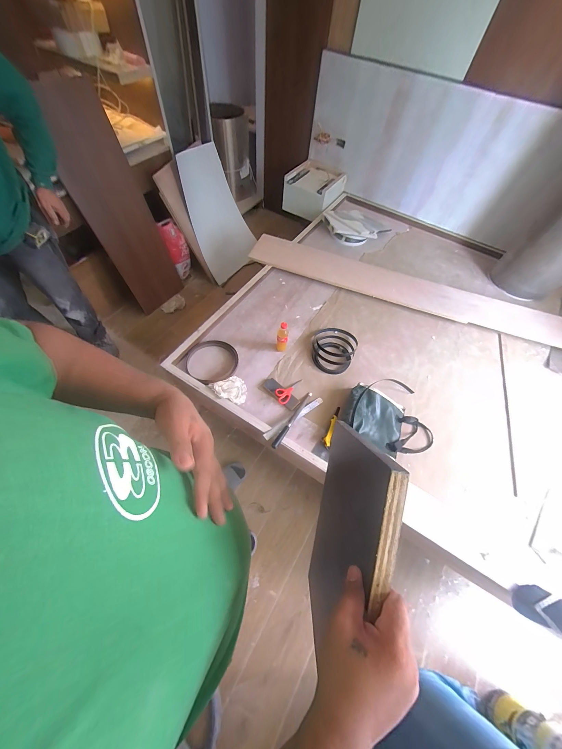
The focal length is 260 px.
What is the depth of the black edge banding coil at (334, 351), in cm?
128.1
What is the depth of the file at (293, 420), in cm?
109.5
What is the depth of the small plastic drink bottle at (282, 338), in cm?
123.0
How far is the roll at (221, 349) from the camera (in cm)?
124.2
